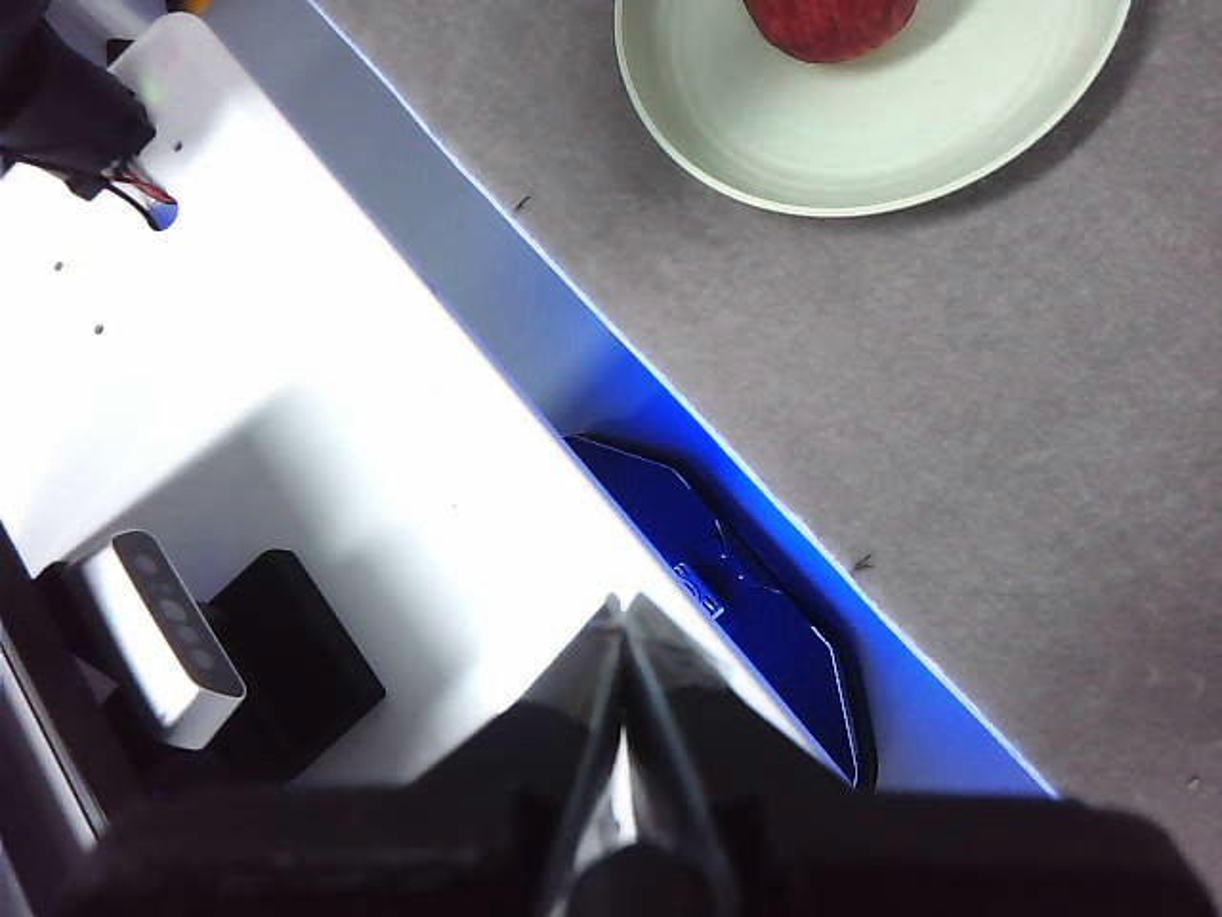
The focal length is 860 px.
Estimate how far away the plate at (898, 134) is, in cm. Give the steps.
Real size ~ 16.8 cm
Edges: (634, 109), (1070, 109)
Size in the image = 1070 - 634 = 436 px
Distance = focal length * real size / size in the image = 860 * 16.8 / 436 = 33.1 cm
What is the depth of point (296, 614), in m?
0.375
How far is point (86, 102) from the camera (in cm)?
42.0
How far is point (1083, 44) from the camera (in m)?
0.319
